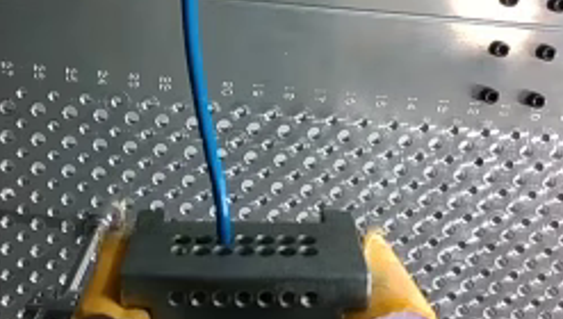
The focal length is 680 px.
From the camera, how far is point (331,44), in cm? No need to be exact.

Around 43 centimetres.

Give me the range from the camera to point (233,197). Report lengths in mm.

463 millimetres.

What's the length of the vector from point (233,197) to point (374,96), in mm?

That's roughly 115 millimetres.

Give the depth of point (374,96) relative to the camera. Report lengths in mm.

Depth: 447 millimetres.

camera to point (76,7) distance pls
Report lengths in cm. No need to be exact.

Maybe 42 centimetres.

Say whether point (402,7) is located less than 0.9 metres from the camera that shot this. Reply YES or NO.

YES

